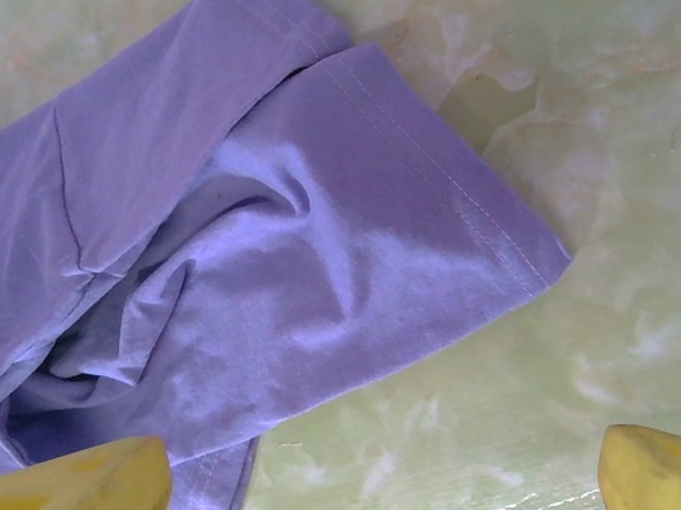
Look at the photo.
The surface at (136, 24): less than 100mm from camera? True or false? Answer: false
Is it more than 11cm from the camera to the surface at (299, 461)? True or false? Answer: true
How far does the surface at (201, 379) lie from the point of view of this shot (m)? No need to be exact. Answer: Looks like 0.23m.
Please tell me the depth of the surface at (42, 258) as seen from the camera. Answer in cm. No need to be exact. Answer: I'd say 25cm.
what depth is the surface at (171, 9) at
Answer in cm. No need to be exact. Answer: That's 25cm.
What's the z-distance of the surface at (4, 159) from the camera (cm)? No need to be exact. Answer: Its depth is about 28cm.
